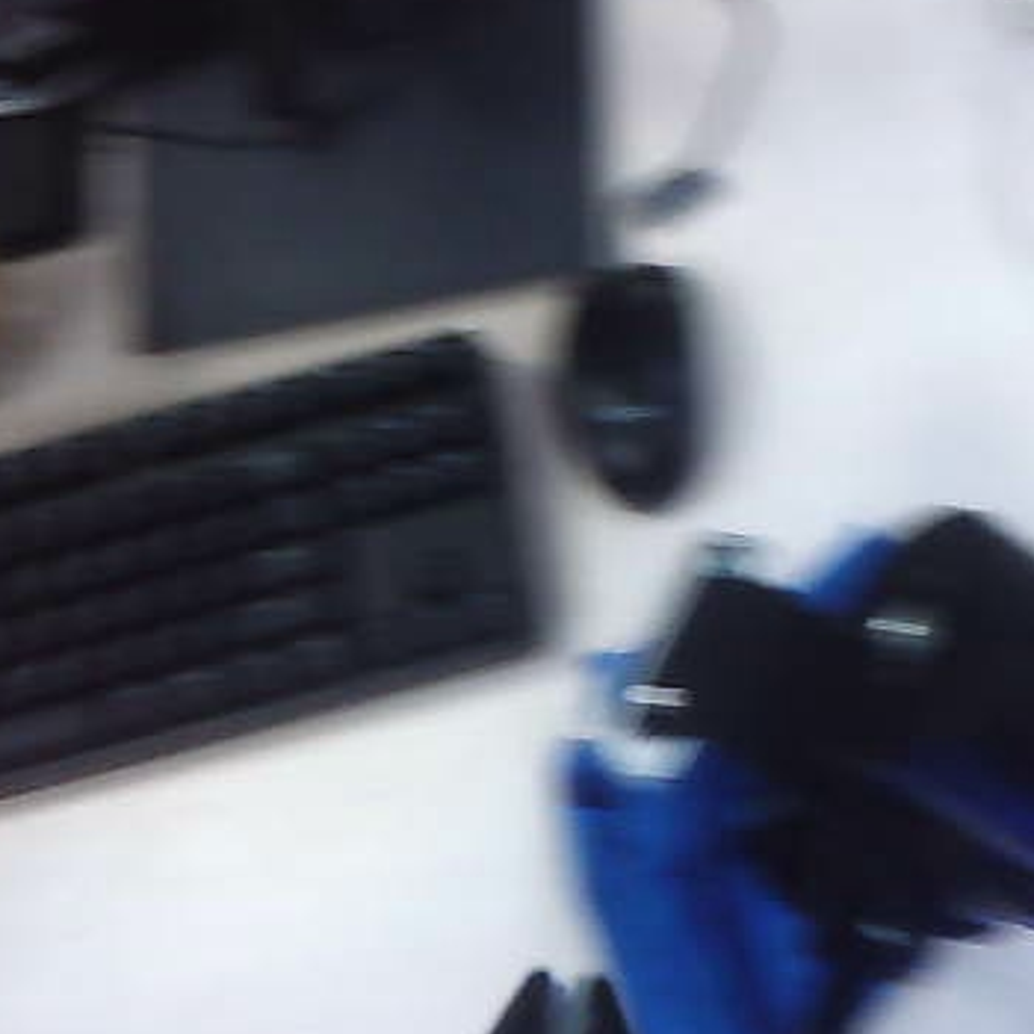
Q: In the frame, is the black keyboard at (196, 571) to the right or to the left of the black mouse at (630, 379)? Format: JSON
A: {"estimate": "left"}
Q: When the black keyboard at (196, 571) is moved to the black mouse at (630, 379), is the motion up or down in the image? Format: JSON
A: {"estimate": "up"}
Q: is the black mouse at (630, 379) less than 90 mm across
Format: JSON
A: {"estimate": true}
